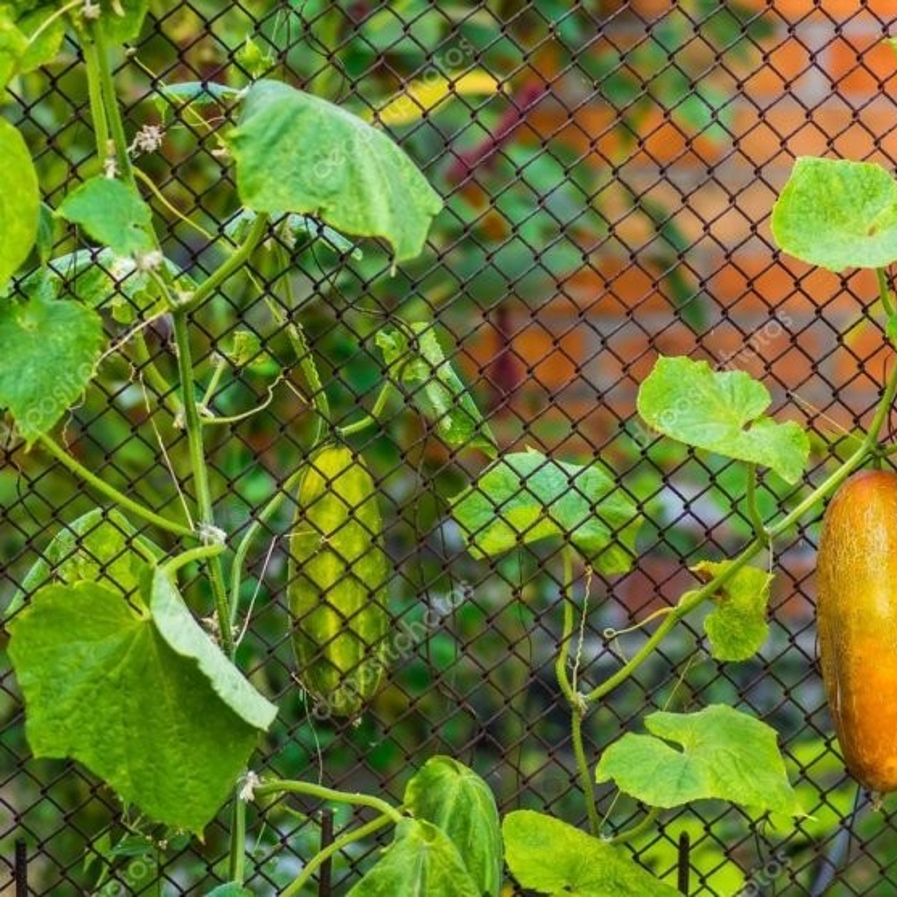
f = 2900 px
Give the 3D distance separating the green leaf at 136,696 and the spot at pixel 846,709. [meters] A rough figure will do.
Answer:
approx. 0.4 m
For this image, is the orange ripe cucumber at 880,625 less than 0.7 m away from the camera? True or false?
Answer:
false
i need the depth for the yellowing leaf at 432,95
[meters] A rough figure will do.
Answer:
approx. 2.0 m
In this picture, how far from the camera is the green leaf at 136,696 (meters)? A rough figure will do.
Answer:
approx. 1.5 m
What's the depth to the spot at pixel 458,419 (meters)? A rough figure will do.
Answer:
approx. 1.7 m
